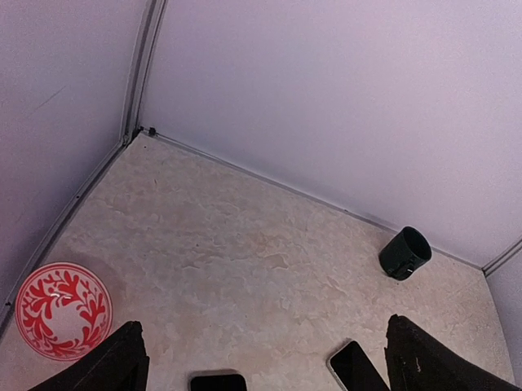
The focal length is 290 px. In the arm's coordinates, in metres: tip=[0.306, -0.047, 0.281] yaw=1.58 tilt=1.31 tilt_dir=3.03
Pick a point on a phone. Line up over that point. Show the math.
Phone: pixel (351, 366)
Where the gripper would land: below the picture
Gap right in the picture ≈ 0.261 m
Gap up in the picture ≈ 0.063 m
Picture right, in the arm's axes = (cos(yaw), sin(yaw)) = (cos(1.58), sin(1.58)) = (-0.009, 1.000)
Picture up, in the arm's axes = (-sin(yaw), cos(yaw)) = (-1.000, -0.009)
Move = gap right × picture right + gap up × picture up = 0.261 × (-0.009, 1.000) + 0.063 × (-1.000, -0.009) = (-0.065, 0.260) m
Goal = tip + move = (0.306, -0.047) + (-0.065, 0.260) = (0.241, 0.213) m
Distance to move = √((-0.065)² + 0.260²) = 0.268 m
Lined up already (within 0.02 m)? 0.268 ≥ 0.02, so no
